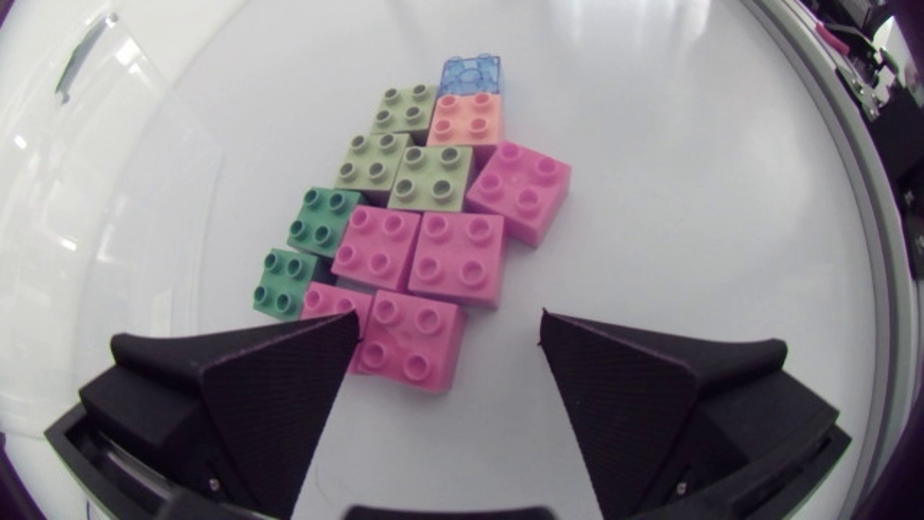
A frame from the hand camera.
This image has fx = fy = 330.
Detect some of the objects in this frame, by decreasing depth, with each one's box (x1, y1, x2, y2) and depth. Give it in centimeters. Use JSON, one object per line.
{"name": "transparent blue toy brick", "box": [437, 53, 501, 97], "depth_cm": 15.2}
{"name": "light green toy brick", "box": [371, 84, 437, 146], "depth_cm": 14.8}
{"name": "light green toy brick", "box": [335, 133, 410, 205], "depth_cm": 14.4}
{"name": "pink toy brick", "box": [427, 92, 502, 165], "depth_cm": 14.1}
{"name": "light green toy brick", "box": [287, 186, 365, 259], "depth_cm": 13.3}
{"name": "light green toy brick", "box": [388, 146, 475, 212], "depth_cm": 13.1}
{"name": "light green toy brick", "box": [253, 248, 335, 321], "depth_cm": 12.8}
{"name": "pink toy brick", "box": [332, 205, 420, 292], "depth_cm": 12.5}
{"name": "pink toy brick", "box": [465, 142, 570, 247], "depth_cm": 12.1}
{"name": "pink toy brick", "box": [300, 282, 372, 373], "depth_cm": 11.9}
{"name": "pink toy brick", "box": [409, 212, 504, 308], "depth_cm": 11.5}
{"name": "pink toy brick", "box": [358, 290, 466, 393], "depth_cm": 10.7}

